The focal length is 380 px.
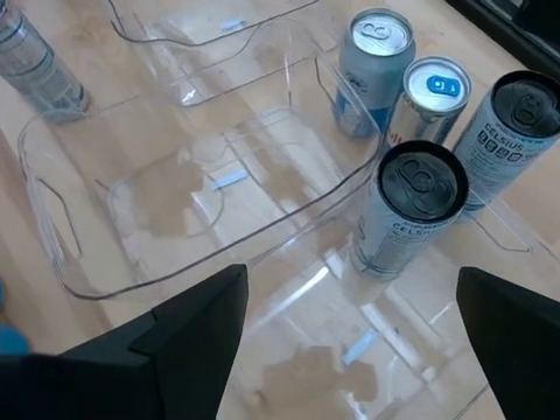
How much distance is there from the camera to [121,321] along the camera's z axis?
358 mm

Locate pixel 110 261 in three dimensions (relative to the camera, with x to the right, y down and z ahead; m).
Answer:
(-0.162, 0.050, 0.381)

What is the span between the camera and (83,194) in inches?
16.18

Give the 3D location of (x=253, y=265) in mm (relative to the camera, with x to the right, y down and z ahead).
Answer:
(-24, 53, 367)

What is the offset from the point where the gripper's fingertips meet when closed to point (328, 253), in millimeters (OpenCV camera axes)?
(26, 23, 257)

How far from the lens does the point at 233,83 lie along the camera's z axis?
0.452m

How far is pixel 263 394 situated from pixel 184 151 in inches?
10.14

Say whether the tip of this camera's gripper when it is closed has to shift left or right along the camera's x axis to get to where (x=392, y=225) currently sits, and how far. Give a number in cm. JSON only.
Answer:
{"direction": "right", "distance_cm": 4.6}

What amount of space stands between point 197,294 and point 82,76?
47.7cm

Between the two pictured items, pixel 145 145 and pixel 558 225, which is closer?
pixel 558 225

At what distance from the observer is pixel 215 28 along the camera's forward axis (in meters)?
0.487

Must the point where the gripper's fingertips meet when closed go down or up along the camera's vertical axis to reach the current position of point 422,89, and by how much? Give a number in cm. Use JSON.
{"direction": "up", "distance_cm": 10.9}

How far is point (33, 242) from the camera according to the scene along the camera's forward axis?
395mm

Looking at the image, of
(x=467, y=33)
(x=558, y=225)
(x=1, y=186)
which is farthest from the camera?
(x=467, y=33)

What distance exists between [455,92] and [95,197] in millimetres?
356

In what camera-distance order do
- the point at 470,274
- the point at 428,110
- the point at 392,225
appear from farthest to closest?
the point at 428,110 → the point at 392,225 → the point at 470,274

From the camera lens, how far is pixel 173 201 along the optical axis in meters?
0.400

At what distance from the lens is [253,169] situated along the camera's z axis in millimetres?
406

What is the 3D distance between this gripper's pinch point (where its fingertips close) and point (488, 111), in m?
0.197

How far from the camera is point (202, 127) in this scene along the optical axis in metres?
0.432

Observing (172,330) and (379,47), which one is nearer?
(172,330)

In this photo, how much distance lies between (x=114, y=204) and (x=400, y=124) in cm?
29.2

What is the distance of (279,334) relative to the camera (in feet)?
1.117

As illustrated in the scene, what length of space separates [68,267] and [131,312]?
0.261 feet

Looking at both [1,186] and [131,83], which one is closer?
[1,186]

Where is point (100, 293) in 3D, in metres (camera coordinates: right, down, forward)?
(-0.166, 0.078, 0.369)
